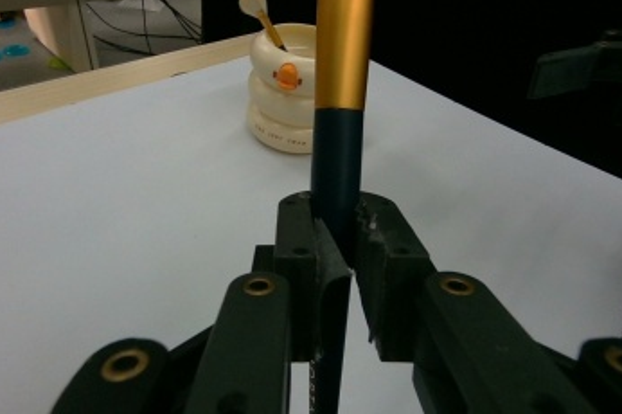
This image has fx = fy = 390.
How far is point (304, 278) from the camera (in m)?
0.068
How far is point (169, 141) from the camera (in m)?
0.379
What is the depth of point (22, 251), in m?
0.267
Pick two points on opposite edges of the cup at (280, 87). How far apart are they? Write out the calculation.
Real size ~ 12.5 cm
Edge pixels: (279, 150), (282, 24)
Size in pixels = sqrt((282 - 279)**2 + (150 - 24)**2) = 126 px
